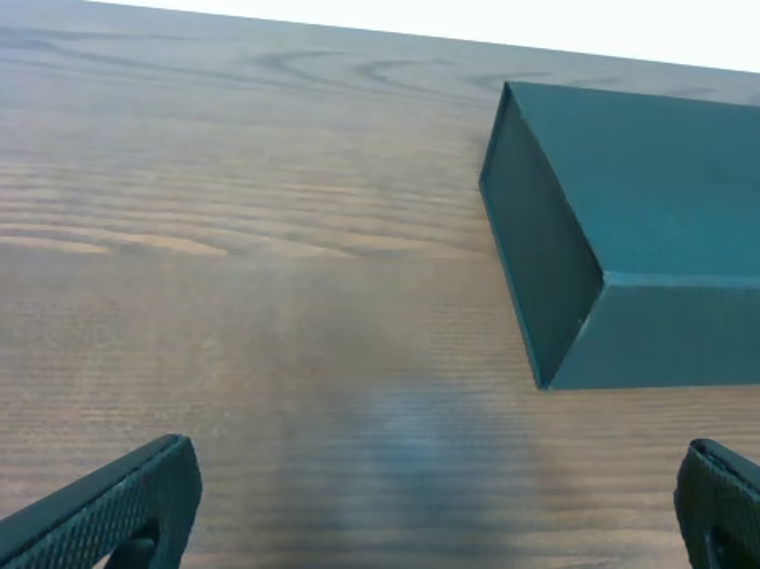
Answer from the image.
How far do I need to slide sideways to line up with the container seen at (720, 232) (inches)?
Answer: Right: 5.2 inches
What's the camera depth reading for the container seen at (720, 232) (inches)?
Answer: Approx. 9.5 inches
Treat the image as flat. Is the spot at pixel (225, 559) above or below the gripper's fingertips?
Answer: Below
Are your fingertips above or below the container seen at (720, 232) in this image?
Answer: Below
